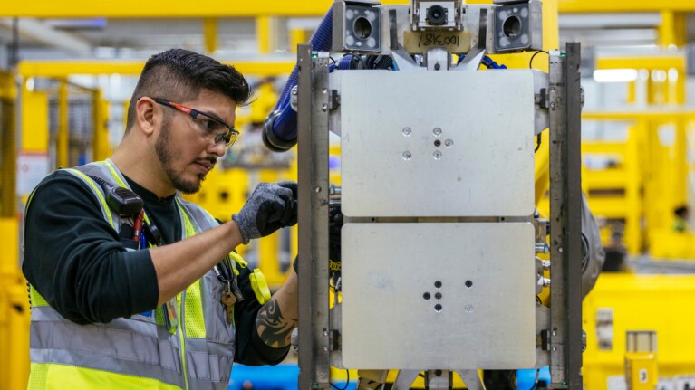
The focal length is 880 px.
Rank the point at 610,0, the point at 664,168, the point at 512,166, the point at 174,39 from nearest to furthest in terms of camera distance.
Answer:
the point at 512,166
the point at 610,0
the point at 664,168
the point at 174,39

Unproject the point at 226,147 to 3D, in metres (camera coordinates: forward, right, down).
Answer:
(2.46, -0.34, -0.13)

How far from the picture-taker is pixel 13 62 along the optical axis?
32.1 feet

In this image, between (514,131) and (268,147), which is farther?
(268,147)

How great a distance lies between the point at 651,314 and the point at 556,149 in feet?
9.99

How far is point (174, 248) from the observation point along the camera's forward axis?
209 cm

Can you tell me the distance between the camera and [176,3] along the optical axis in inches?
219

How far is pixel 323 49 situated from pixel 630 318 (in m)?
2.75

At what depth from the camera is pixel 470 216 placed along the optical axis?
6.53ft

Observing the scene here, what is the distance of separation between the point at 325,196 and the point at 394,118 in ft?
0.79

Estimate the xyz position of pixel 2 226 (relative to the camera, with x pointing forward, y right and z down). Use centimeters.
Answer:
(715, -279, 26)

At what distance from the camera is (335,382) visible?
13.8 ft

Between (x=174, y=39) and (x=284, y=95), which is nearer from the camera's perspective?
(x=284, y=95)

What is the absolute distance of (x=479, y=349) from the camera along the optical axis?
2.00 m

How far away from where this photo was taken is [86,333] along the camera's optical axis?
2.22 meters

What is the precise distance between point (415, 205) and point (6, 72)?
947 centimetres

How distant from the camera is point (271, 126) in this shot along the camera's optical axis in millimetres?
2750

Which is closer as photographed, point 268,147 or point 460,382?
point 268,147

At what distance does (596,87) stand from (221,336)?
75.7 ft

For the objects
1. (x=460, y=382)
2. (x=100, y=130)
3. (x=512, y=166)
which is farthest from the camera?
(x=100, y=130)

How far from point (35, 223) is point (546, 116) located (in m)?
1.25

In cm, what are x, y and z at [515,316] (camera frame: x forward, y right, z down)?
(200, 38, 27)

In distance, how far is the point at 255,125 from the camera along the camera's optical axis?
8219mm
